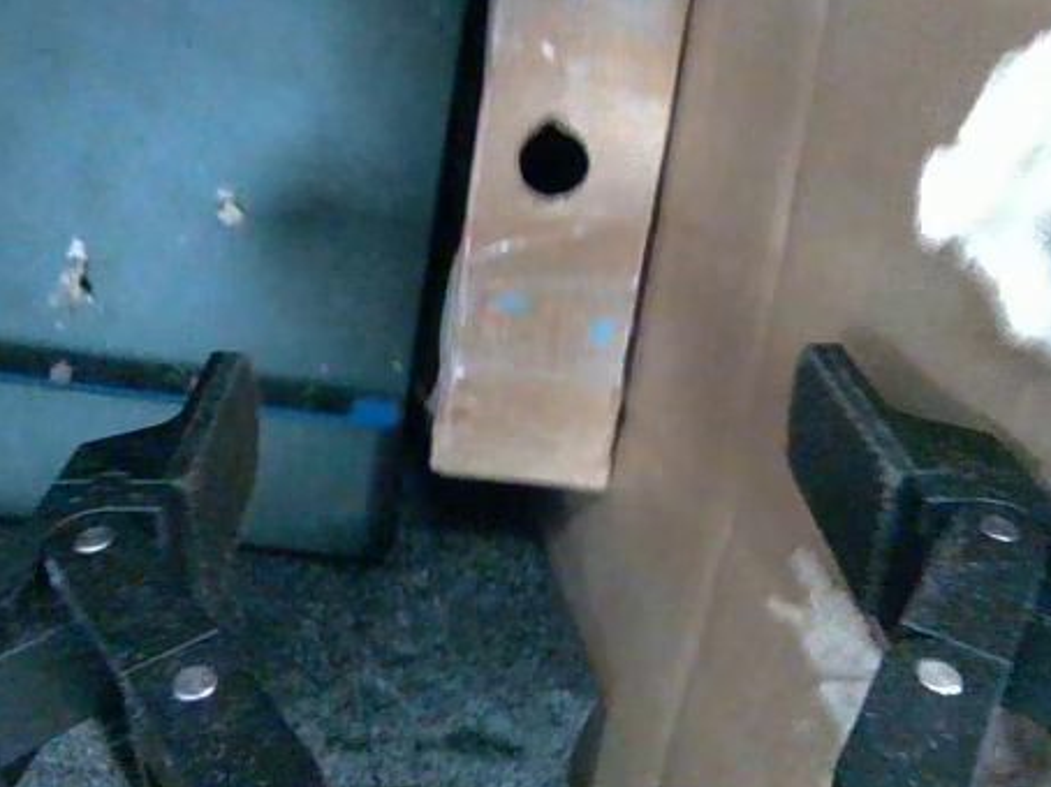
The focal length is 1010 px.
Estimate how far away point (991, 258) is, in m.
0.133
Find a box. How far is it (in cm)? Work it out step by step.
Location: (528, 408)
Opposite edges: (474, 132), (663, 157)
Apparent span = sqrt((663 - 474)**2 + (157 - 132)**2) = 191 px
Real span ~ 4.6 cm
Distance = focal length * real span / apparent span = 1010 * 4.6 / 191 = 24.3 cm
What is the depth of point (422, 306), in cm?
29.1
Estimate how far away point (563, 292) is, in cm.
25.4
